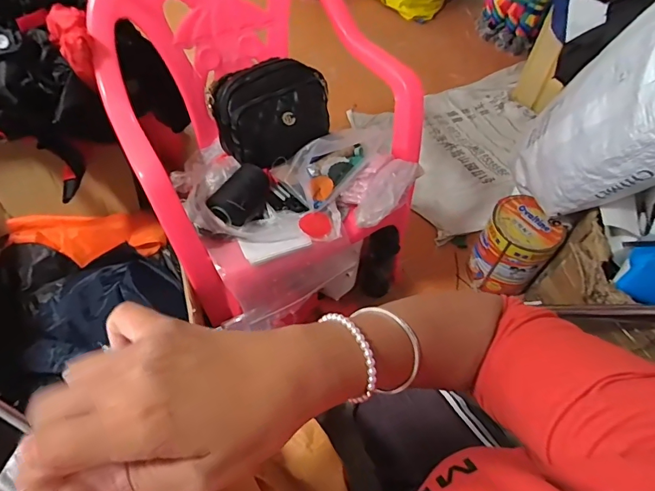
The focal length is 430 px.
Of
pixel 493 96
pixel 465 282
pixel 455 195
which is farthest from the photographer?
pixel 493 96

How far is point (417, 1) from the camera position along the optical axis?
5.518 feet

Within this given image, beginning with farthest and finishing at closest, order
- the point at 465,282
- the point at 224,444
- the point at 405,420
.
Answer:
the point at 465,282
the point at 405,420
the point at 224,444

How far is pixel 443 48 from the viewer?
154.1 centimetres

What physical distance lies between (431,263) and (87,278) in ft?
2.665

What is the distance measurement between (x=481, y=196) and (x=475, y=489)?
988mm

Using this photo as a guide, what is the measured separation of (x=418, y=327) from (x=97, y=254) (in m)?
0.902

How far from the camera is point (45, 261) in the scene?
949mm

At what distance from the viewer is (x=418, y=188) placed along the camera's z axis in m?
1.213

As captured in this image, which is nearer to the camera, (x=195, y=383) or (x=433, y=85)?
(x=195, y=383)

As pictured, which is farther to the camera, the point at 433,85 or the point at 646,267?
the point at 433,85

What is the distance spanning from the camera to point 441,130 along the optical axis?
1.283 m

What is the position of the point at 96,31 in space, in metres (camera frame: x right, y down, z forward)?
(-0.346, -0.321, 0.640)

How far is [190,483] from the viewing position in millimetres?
183

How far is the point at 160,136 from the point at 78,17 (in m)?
0.527

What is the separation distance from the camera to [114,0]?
64.1 centimetres

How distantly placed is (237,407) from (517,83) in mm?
1470

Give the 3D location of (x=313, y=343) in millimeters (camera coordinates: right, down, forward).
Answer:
(-8, 52, 228)

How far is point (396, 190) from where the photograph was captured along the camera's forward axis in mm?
716

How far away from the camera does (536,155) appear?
879 mm

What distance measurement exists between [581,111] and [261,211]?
1.935ft

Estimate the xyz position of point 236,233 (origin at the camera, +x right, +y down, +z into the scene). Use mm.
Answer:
(-146, -19, 681)
